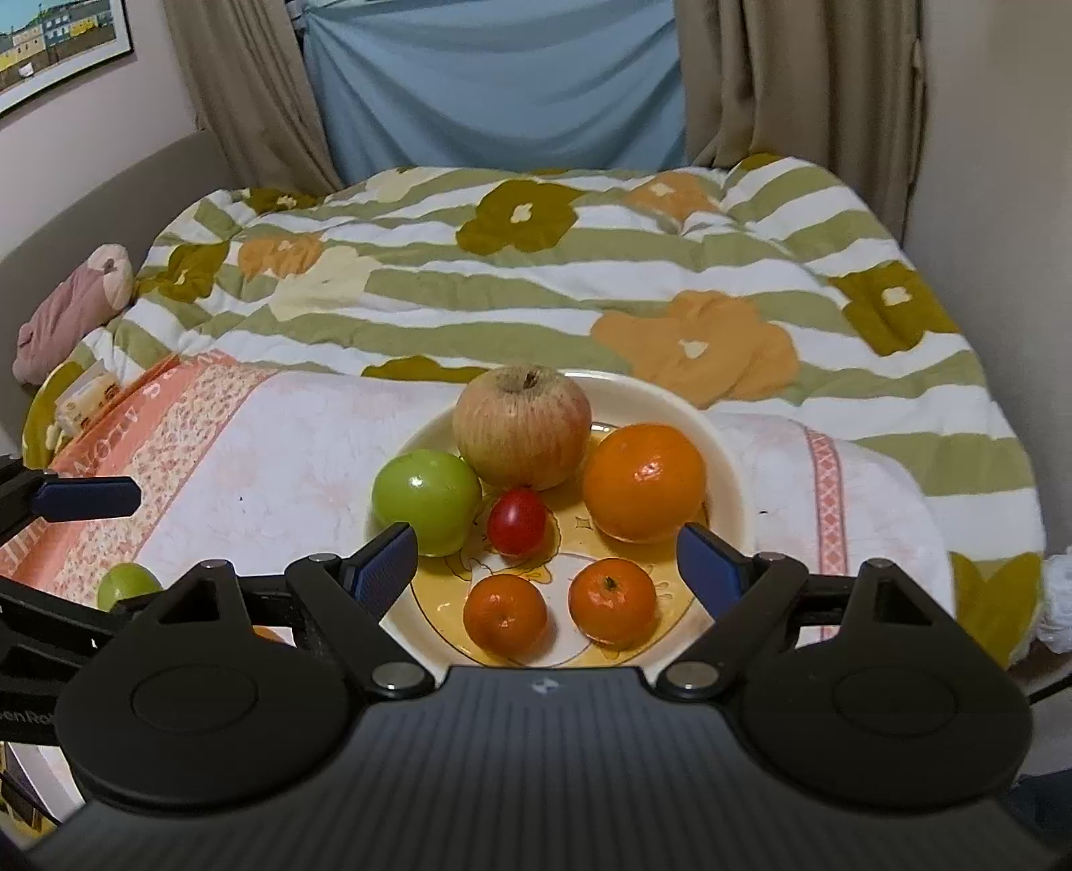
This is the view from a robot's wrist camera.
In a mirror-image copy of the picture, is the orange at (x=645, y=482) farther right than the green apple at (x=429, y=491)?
No
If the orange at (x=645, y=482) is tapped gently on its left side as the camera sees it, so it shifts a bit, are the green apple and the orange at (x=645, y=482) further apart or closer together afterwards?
Further apart
